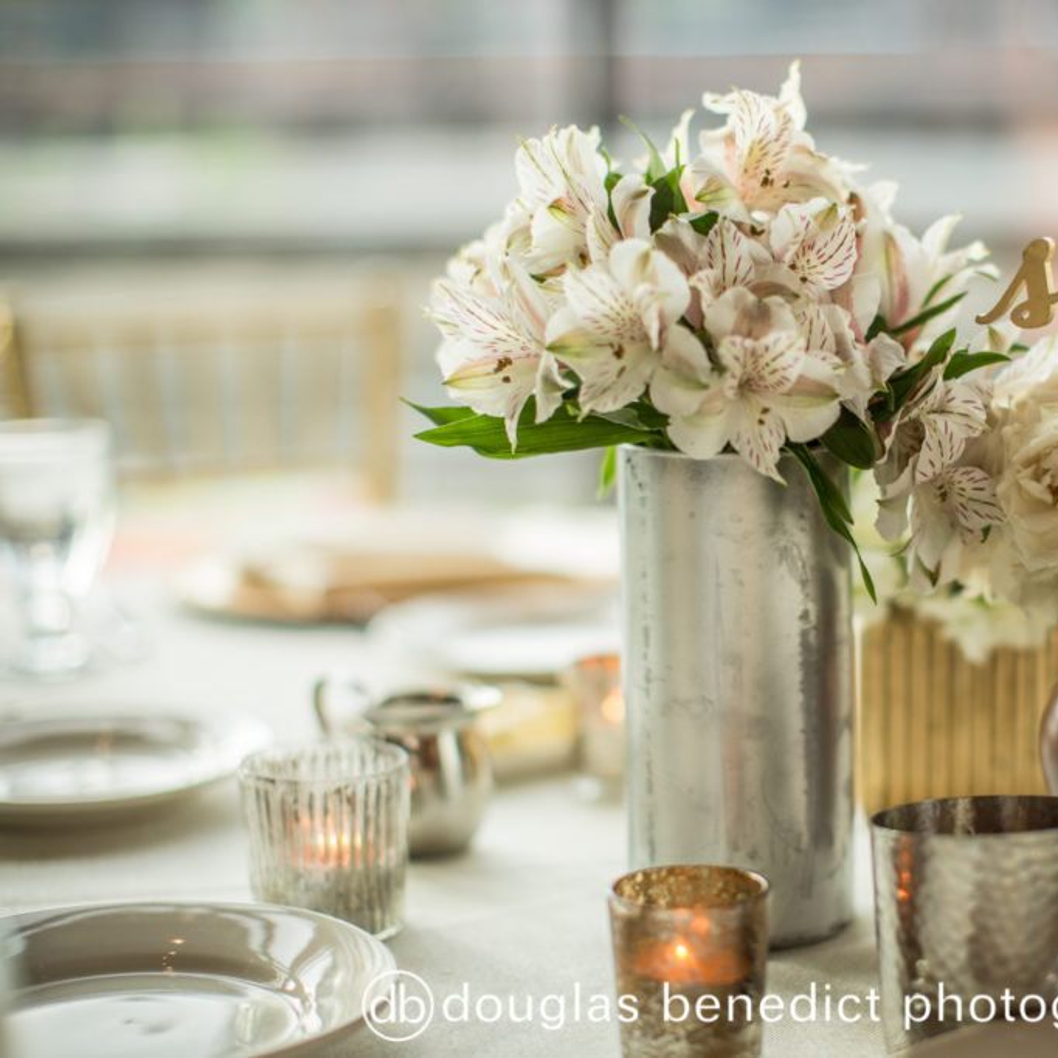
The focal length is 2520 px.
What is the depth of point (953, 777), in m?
1.133
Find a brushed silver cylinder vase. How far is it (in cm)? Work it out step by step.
Position in the image: (737, 681)
Endpoints: (705, 463), (781, 943)
Size in the image = √((781 - 705)² + (943 - 463)²) = 486 px
True size ≈ 19.3 cm
Distance = focal length × true size / size in the image = 2520 × 19.3 / 486 = 100.1 cm
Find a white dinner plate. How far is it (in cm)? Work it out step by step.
Position in the image: (497, 633)
Endpoints: (369, 630), (616, 633)
Size in the image = √((616 - 369)² + (633 - 630)²) = 247 px
True size ≈ 14.1 cm
Distance = focal length × true size / size in the image = 2520 × 14.1 / 247 = 143.9 cm
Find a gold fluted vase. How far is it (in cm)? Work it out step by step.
Position in the image: (948, 714)
Endpoints: (857, 725), (1047, 701)
Size in the image = √((1047 - 857)² + (725 - 701)²) = 192 px
True size ≈ 8.6 cm
Distance = focal length × true size / size in the image = 2520 × 8.6 / 192 = 112.9 cm
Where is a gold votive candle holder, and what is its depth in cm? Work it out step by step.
Position in the image: (329, 830)
Endpoints: (292, 746), (379, 936)
Size in the image = √((379 - 292)² + (936 - 746)²) = 209 px
True size ≈ 8.3 cm
Distance = focal length × true size / size in the image = 2520 × 8.3 / 209 = 100.1 cm
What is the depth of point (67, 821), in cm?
113.8
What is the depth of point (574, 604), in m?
1.500
